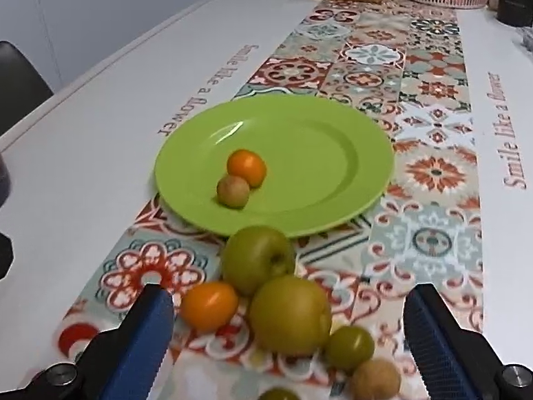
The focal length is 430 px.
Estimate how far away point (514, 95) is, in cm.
52.1
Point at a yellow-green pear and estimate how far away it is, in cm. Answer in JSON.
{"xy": [290, 315], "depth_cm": 23.4}
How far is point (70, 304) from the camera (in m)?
0.288
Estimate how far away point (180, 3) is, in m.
1.698
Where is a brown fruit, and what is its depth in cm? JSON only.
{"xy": [233, 191], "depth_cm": 34.9}
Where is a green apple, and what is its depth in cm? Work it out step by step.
Location: (257, 258)
Opposite edges: (219, 277), (290, 239)
Size in pixels = √((290 − 219)² + (277 − 239)²) = 81 px
Physical size ≈ 5.4 cm
Distance from the camera = focal length × physical size / size in pixels = 430 × 5.4 / 81 = 28.7 cm
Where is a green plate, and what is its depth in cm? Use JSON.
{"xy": [324, 143], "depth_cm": 43.3}
